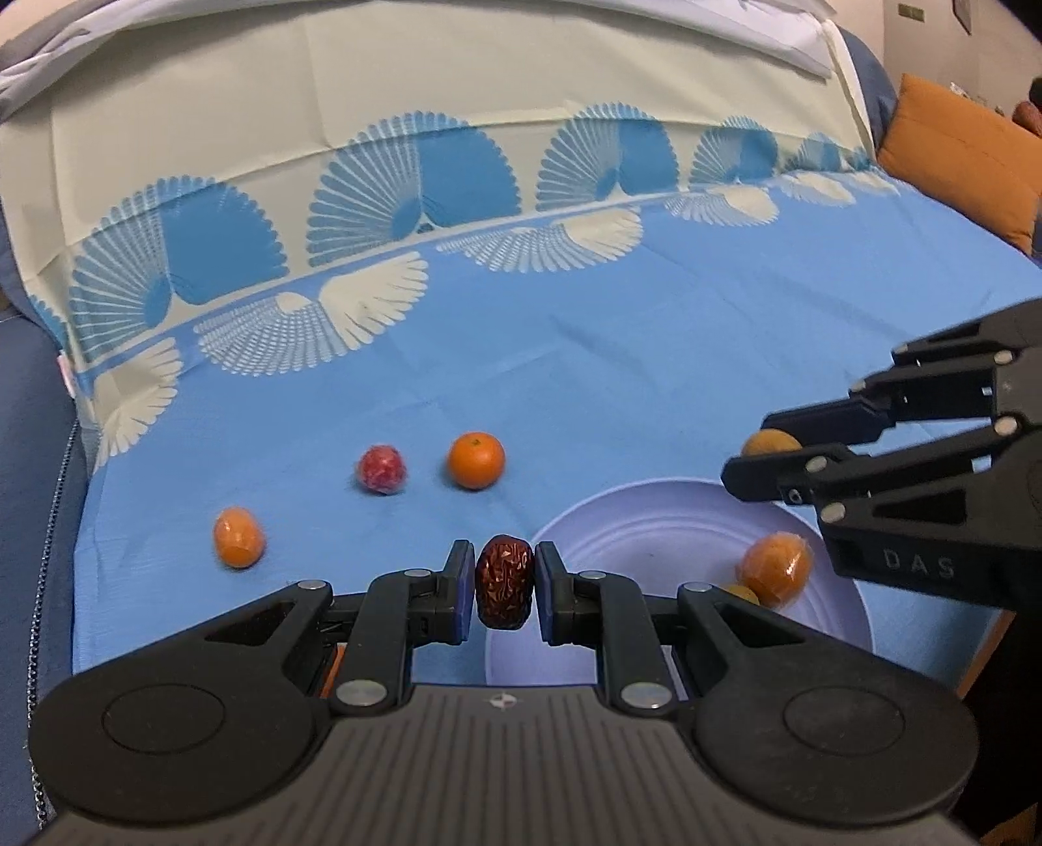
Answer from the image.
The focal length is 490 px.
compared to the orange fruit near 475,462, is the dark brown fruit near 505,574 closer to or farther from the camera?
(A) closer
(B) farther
(A)
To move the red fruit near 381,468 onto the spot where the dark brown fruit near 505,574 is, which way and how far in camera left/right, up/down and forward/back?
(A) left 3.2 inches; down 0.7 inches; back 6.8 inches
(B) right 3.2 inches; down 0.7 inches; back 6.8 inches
(B)
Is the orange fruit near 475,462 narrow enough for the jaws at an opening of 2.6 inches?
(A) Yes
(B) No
(A)
